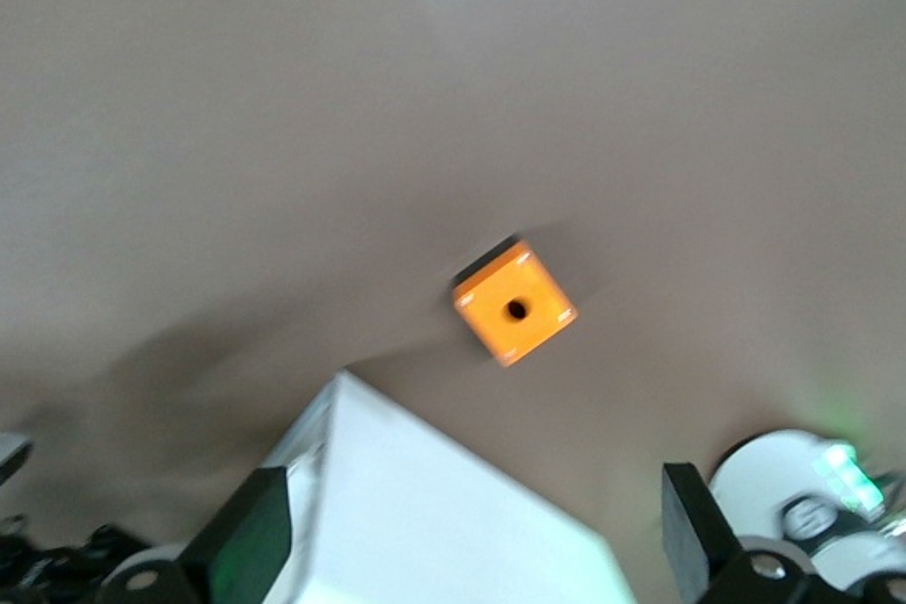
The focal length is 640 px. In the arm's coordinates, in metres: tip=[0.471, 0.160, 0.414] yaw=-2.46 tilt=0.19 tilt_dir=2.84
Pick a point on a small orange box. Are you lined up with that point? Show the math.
Small orange box: pixel (507, 297)
Spot straight below the gripper: (449, 185)
Gap right in the picture: about 0.045 m
Gap up in the picture: about -0.087 m
Picture right, in the arm's axes = (cos(yaw), sin(yaw)) = (cos(-2.46), sin(-2.46)) = (-0.777, -0.630)
Picture up, in the arm's axes = (-sin(yaw), cos(yaw)) = (0.630, -0.777)
Move = gap right * picture right + gap up * picture up = 0.045 * (-0.777, -0.630) + (-0.087) * (0.630, -0.777) = (-0.090, 0.039) m
Target = tip + move = (0.471, 0.160) + (-0.090, 0.039) = (0.381, 0.199) m
Length of the move = sqrt((-0.090)^2 + 0.039^2) = 0.098 m
Lined up (within 0.02 m)? 0.098 >= 0.02, so no
